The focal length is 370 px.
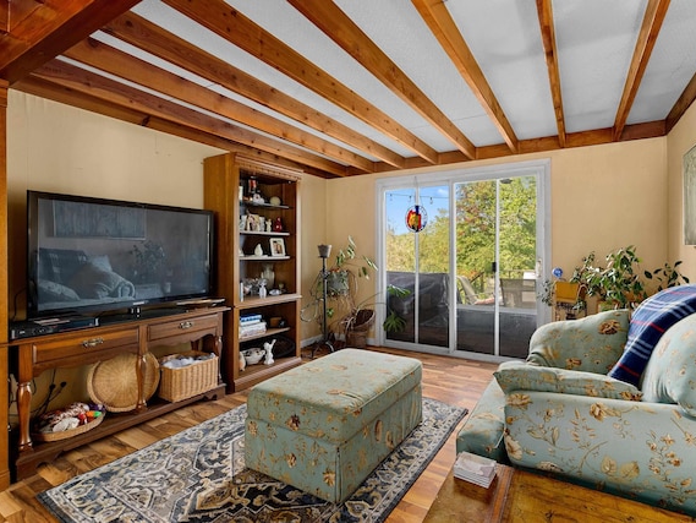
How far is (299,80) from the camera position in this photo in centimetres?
218

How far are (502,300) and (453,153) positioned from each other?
1749mm

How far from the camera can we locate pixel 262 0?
1.67 meters

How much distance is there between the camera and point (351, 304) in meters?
4.99

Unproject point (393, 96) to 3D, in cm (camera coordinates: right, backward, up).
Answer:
(34, -271, 122)

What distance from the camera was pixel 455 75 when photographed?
236 cm

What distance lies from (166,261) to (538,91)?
3.06m

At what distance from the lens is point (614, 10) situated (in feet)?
5.61

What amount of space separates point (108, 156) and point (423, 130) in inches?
104

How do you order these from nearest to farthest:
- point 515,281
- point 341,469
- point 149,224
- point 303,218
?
point 341,469 → point 149,224 → point 515,281 → point 303,218

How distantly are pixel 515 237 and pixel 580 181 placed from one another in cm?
79

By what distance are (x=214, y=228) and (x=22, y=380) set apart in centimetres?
169

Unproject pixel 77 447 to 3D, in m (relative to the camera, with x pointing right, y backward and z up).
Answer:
(-1.69, -2.36, -1.17)

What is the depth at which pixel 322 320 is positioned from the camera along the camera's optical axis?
199 inches

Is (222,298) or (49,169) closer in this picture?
(49,169)

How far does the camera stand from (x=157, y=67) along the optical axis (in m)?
2.28

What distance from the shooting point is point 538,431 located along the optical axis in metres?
1.27

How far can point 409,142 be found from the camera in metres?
3.55

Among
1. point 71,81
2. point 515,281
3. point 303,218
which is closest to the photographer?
point 71,81

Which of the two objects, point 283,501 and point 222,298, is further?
point 222,298

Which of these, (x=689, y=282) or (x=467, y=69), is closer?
(x=467, y=69)

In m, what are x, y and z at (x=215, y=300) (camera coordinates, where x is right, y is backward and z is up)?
(-1.12, -3.16, -0.33)

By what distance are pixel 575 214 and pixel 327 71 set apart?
280cm
